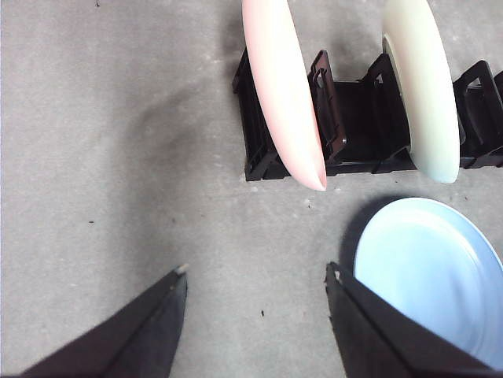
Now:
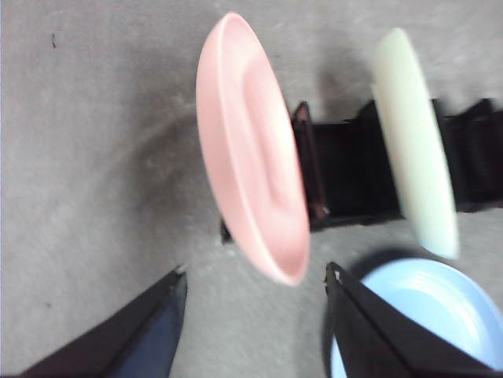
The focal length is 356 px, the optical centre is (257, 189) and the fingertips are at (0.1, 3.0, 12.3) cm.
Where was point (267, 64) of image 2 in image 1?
[291, 20]
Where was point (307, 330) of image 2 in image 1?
[322, 259]
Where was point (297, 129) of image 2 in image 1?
[314, 82]
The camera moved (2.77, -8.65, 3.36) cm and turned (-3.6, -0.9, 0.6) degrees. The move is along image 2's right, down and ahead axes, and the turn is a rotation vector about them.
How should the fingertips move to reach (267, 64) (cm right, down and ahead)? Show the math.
Same point in image 1: (291, 20)
Lens distortion: small
With the camera's turn undone = (291, 20) rotated by (3.6, 0.9, -0.6) degrees = (296, -9)
Parallax in y = -9 − 64 = -73 px
Pixels from centre = -9 − 189 = -198 px
Depth = (focal length × move down − pixels from centre × move ahead) ÷ parallax = (356 × (-8.65) − (-198) × 3.36) ÷ (-73) = (-3079.4 − (-665.28)) ÷ (-73) = -2414.12 ÷ (-73) = 33.1 cm
Right of the camera = (x − centre x) × depth ÷ focal length = (267 − 257) × 33.1 ÷ 356 = 0.9 cm
Down from the camera = (y − centre y) × depth ÷ focal length = (64 − 189) × 33.1 ÷ 356 = -11.6 cm
Offset = (right, down, depth) − fingertips = (0.9, -11.6, 33.1) − (0.1, 3.0, 12.3) = (0.8, -14.6, 20.8) cm
If I closed now, would that point be between the fingertips? no
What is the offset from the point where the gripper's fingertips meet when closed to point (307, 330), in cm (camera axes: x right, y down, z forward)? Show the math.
Same point in image 1: (322, 259)
Lens distortion: small
With the camera's turn undone = (322, 259) rotated by (3.6, 0.9, -0.6) degrees = (328, 235)
Parallax in y = 235 − 330 = -95 px
Pixels from centre = 235 − 189 = 46 px
Depth = (focal length × move down − pixels from centre × move ahead) ÷ parallax = (356 × (-8.65) − 46 × 3.36) ÷ (-95) = (-3079.4 − 154.56) ÷ (-95) = -3233.96 ÷ (-95) = 34.0 cm
Right of the camera = (x − centre x) × depth ÷ focal length = (307 − 257) × 34.0 ÷ 356 = 4.8 cm
Down from the camera = (y − centre y) × depth ÷ focal length = (330 − 189) × 34.0 ÷ 356 = 13.5 cm
Offset = (right, down, depth) − fingertips = (4.8, 13.5, 34.0) − (0.1, 3.0, 12.3) = (4.7, 10.5, 21.7) cm
If I closed now, would that point be between the fingertips? no
